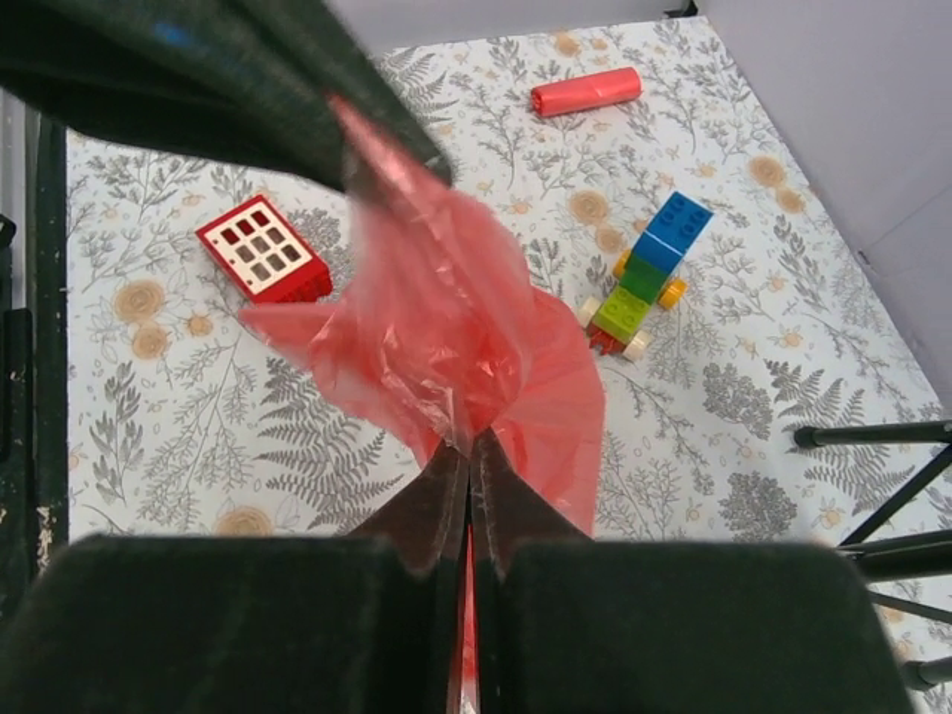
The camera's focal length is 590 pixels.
how far is the black tripod off the gripper centerline, left or right? Reply in plain English.
=> To be in line with the black tripod, the fingertips should slide 199 millimetres right.
How far ahead of the fingertips is the black tripod, measured along the gripper's pointing direction? Reply in plain English.
=> The forward distance from the fingertips along the approach axis to the black tripod is 19 millimetres.
What lateral offset separates the crinkled bag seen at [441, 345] from the gripper's fingertips? Reply in plain English.
=> Laterally, the crinkled bag lies away from the gripper tips by 6 millimetres left.
